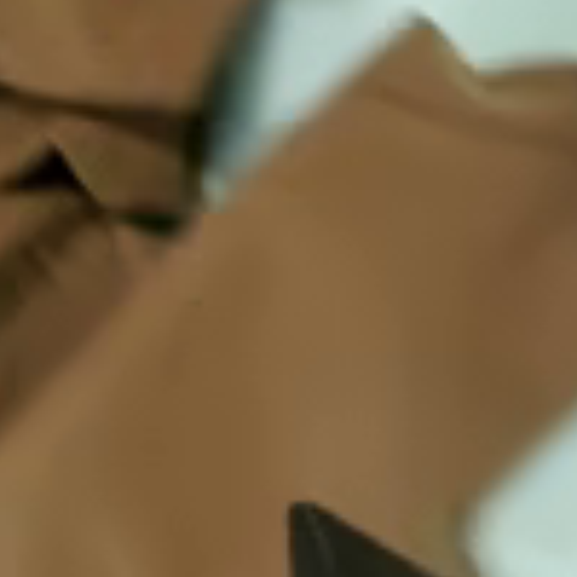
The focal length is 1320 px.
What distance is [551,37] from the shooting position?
250 mm

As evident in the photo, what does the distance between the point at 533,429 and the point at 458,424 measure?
0.015m

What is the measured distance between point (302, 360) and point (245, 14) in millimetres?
75

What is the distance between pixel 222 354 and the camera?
0.948 ft

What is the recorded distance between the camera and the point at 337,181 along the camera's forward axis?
277mm

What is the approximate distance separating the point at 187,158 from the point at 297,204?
0.114 feet

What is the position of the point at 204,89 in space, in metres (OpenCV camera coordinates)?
(-0.019, -0.044, 0.293)

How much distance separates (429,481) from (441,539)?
13 mm

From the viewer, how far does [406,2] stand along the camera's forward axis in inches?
10.38

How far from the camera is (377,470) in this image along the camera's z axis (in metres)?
0.285

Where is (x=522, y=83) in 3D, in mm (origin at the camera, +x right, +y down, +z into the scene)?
(43, -39, 256)

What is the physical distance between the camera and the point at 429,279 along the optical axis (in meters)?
0.272

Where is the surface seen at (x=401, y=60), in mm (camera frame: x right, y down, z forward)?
(22, -45, 266)

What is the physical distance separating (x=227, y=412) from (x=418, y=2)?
96 millimetres

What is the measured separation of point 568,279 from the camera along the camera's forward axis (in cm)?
26.3

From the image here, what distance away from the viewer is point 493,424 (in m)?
0.277

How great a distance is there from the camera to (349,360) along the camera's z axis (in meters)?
0.282

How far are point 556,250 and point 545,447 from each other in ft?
0.137
